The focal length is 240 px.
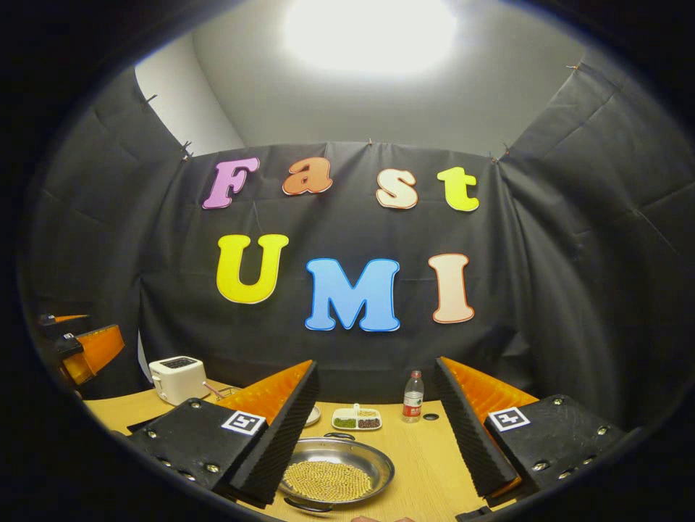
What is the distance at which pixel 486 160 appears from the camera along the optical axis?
0.992 m

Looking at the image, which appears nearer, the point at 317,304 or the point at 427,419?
the point at 427,419

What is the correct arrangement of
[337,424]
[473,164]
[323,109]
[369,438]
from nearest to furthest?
[369,438] < [337,424] < [473,164] < [323,109]

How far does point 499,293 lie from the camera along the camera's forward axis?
77.0cm

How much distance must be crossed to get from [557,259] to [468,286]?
1.222 feet

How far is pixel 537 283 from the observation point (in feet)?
2.060

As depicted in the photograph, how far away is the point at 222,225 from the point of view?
38.10 inches

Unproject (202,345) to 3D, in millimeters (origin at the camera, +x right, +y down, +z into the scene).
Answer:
(-653, 409, 816)

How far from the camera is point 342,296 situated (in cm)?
84.1

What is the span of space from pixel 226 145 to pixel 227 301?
8.271 ft

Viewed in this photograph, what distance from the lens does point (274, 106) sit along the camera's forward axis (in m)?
1.913

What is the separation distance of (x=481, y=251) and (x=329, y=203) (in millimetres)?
678

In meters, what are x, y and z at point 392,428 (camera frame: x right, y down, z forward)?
(0.119, 0.584, 0.527)

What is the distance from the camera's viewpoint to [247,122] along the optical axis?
2124mm

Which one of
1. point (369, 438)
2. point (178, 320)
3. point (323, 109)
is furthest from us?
point (323, 109)

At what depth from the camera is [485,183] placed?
93.3 cm

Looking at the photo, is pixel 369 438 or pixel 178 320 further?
pixel 178 320

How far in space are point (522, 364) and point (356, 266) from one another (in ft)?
2.646

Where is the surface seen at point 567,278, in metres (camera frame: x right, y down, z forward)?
(0.722, 0.062, 0.504)

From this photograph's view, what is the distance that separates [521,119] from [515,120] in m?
0.084

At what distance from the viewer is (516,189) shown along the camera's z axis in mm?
793

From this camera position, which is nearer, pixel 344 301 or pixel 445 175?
pixel 344 301

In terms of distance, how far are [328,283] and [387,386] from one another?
501 mm
